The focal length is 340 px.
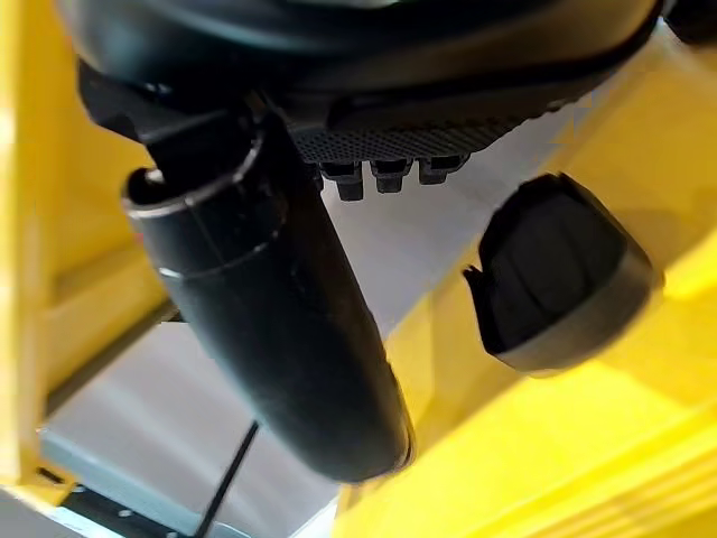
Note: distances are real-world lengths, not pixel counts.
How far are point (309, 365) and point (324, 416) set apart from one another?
0.55 inches

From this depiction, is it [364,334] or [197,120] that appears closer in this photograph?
[197,120]

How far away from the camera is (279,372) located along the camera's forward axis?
6.3 centimetres

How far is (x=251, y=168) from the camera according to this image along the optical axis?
5.0cm

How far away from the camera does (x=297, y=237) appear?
56 millimetres

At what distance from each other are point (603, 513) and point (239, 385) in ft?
0.764

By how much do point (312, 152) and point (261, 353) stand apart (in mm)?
47

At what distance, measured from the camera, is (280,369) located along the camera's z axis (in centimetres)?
6.3

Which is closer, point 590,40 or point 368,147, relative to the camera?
point 590,40

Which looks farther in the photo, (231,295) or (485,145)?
(485,145)

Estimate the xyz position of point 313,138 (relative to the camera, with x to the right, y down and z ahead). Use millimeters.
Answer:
(-9, -30, 71)

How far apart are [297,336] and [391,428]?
0.131 feet

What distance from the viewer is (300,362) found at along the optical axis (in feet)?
0.209

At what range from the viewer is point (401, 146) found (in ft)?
0.252

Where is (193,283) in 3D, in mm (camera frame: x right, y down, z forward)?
(-26, 0, 54)

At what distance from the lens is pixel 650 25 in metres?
0.052

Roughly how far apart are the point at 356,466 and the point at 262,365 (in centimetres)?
4.0

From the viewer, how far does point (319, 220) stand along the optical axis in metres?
0.061

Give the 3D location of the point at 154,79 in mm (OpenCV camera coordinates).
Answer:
(-28, -28, 47)

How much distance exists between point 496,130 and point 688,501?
21.5 centimetres

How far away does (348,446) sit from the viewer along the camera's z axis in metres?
0.078
